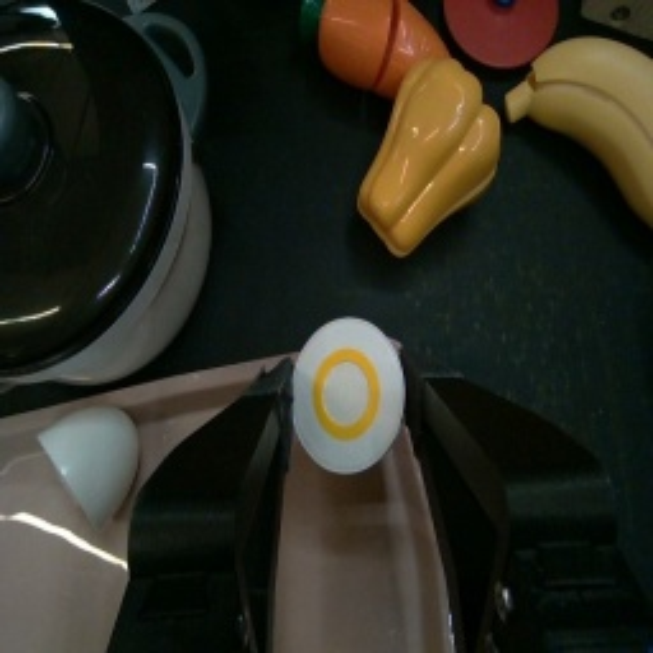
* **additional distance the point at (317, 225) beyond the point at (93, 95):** 0.061 meters.
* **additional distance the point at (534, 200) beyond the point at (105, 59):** 0.059 meters.
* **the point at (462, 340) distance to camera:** 0.184 meters.
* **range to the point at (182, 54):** 0.193 meters.
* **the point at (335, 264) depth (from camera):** 0.194 meters.
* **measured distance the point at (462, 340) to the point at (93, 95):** 0.164 meters.
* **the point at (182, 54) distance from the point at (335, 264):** 0.106 meters.
